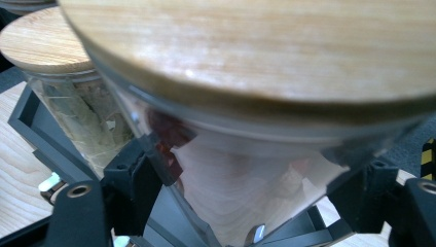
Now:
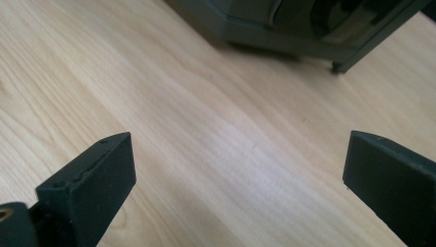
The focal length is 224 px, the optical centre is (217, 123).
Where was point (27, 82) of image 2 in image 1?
out of view
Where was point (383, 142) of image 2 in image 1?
on the gripper
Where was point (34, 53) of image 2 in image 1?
out of view
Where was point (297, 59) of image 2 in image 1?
out of view
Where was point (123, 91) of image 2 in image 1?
out of view
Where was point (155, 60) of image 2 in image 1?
out of view
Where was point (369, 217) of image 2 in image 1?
out of view
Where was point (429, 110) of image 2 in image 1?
out of view
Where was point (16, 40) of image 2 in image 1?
out of view
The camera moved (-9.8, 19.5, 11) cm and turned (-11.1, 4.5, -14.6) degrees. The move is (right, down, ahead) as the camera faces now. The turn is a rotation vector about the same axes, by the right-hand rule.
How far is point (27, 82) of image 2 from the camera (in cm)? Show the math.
In image 1: out of view, so can't triangulate
Estimated depth ~ 14.7 cm
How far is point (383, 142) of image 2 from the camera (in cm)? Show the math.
In image 1: it moves with the camera, so can't triangulate
Estimated depth ~ 7.4 cm
